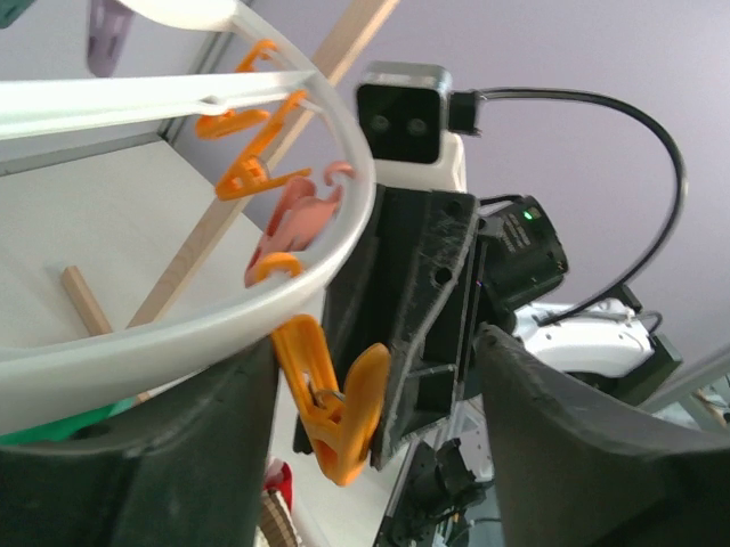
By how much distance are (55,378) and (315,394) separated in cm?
7.4

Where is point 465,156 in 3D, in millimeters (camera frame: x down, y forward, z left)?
(-199, 827, -173)

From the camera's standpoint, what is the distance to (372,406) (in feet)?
0.491

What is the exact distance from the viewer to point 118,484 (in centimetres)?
5.9

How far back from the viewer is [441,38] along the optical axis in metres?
0.765

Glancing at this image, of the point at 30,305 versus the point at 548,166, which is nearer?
the point at 30,305

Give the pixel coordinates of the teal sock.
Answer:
(58, 424)

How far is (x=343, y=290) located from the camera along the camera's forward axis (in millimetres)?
200

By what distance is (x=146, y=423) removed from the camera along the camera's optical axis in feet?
0.256

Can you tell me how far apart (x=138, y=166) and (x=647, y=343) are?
815mm

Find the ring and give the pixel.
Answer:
[184, 331]

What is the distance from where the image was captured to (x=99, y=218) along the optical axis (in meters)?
0.733

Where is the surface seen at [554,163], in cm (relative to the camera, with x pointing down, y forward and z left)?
(-17.9, 78.2, -30.9)

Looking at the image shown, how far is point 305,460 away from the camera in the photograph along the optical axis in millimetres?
681

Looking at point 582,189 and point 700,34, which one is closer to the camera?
point 700,34

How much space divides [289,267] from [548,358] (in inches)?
12.79

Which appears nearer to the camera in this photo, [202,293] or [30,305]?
[30,305]

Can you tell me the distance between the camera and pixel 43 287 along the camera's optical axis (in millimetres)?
611

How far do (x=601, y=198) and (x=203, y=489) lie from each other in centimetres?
82.4
